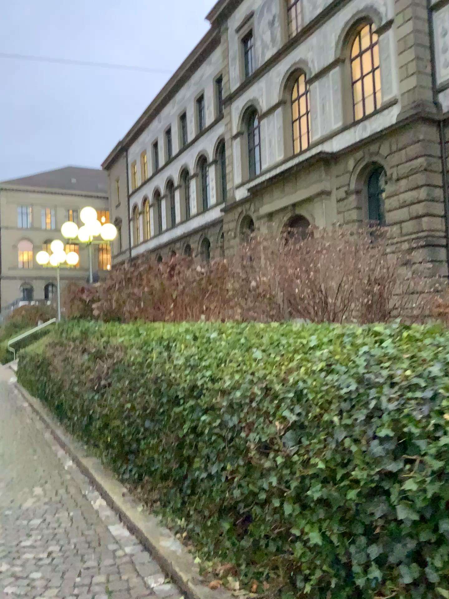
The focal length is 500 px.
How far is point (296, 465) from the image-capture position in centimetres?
227

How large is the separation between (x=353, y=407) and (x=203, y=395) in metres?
1.35

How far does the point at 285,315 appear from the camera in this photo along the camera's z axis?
3455 millimetres

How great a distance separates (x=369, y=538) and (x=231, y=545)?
1085 millimetres

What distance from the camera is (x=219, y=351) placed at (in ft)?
11.3

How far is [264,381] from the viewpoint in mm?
2760

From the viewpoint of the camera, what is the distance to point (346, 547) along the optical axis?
2.00m

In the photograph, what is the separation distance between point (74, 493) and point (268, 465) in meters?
2.71

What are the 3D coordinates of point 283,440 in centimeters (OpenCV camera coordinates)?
(29, 72, 242)

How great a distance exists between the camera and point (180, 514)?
3.36 meters

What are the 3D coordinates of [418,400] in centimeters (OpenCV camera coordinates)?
(74, 40, 187)

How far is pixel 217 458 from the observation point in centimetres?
300

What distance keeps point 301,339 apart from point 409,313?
0.67m

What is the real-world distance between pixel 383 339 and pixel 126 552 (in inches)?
85.3

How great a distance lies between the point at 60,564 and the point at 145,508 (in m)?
0.91

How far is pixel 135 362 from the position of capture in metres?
4.45

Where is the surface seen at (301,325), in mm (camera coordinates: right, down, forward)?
(509, 210, 3225)

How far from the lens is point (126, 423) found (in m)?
4.52
